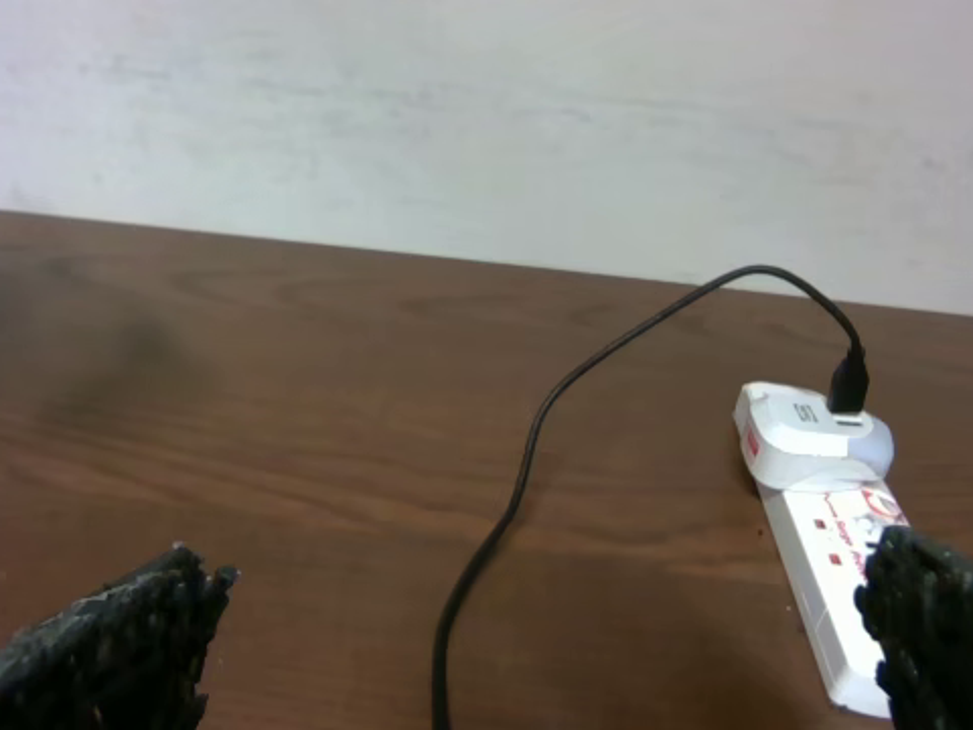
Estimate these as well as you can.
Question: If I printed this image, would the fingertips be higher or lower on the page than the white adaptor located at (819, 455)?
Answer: The fingertips are lower in the image.

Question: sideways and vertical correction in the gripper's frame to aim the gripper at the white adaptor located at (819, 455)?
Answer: Move 14.7 centimetres right and 10.4 centimetres down.

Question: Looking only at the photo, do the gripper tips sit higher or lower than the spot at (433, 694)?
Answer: In the photo, the gripper tips appear higher than the spot at (433, 694).

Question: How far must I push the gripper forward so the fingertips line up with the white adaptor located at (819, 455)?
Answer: Roughly 20.4 centimetres ahead of the tips.

